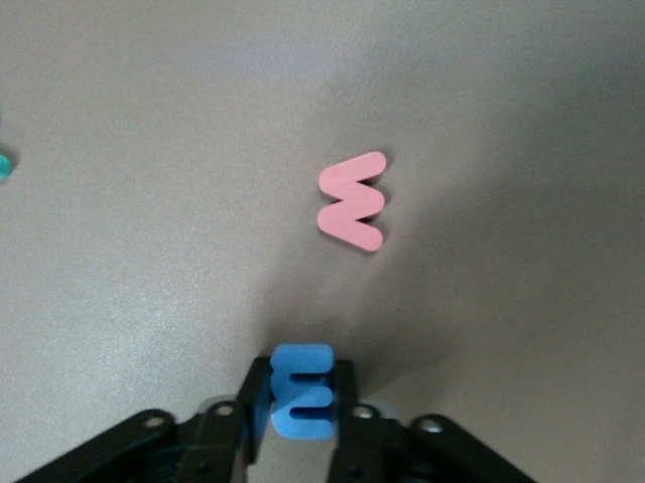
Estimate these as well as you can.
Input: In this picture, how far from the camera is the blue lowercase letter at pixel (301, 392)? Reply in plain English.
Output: 15.1 cm from the camera.
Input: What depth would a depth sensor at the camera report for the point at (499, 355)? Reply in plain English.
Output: I'd say 15.4 cm.
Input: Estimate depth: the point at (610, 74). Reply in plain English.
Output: Roughly 14.3 cm.
